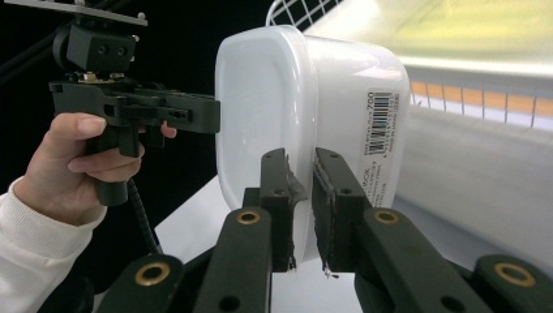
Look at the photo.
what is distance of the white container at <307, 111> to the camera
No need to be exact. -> 11cm.
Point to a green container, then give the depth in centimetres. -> Not in frame.
